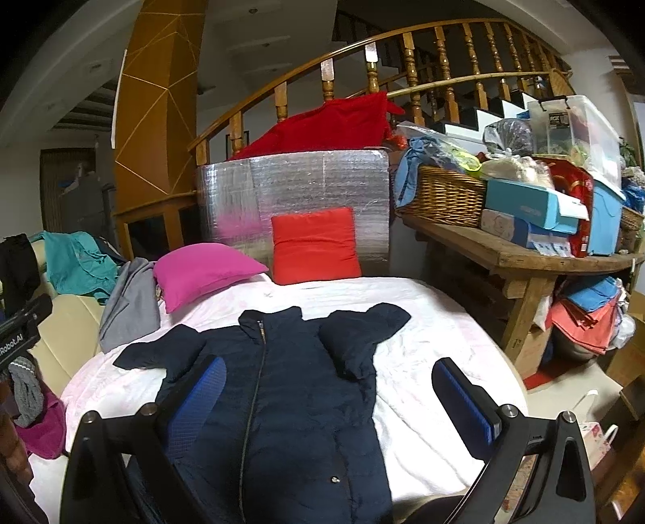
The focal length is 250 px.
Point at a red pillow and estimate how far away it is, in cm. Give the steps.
Position in the image: (314, 246)
Endpoints: (274, 250), (355, 242)
Size in the image = √((355 - 274)² + (250 - 242)²) = 81 px
Physical size ≈ 36.6 cm
Distance from the camera = focal length × physical size / size in the image = 250 × 36.6 / 81 = 113.0 cm
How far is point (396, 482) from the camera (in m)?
0.271
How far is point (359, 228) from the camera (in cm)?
118.0
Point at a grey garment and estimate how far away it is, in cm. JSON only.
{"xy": [131, 313], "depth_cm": 65.7}
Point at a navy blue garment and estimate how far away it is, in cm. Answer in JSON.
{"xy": [287, 448], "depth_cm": 31.8}
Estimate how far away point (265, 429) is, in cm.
35.0
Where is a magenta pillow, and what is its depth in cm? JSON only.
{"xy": [191, 271], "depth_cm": 73.9}
